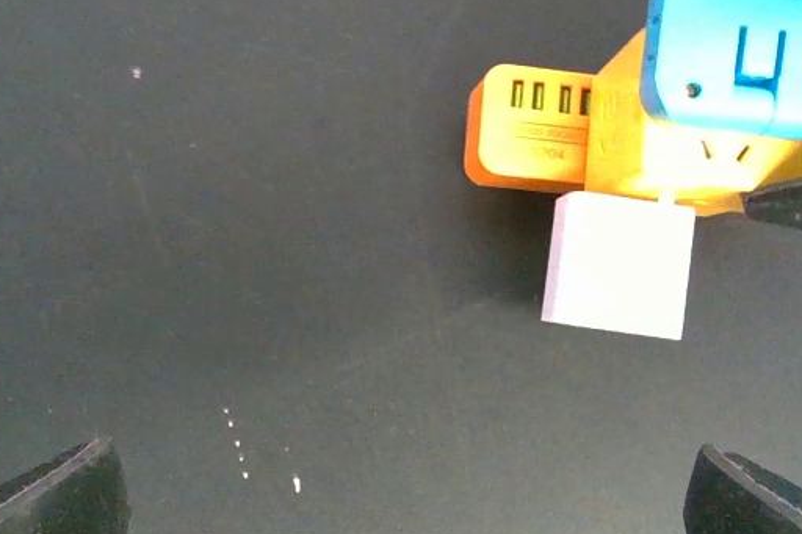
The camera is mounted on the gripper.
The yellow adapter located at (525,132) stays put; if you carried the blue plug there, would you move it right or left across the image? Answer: Left
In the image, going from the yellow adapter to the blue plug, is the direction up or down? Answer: Up
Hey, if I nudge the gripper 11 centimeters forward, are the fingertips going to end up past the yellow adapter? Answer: No
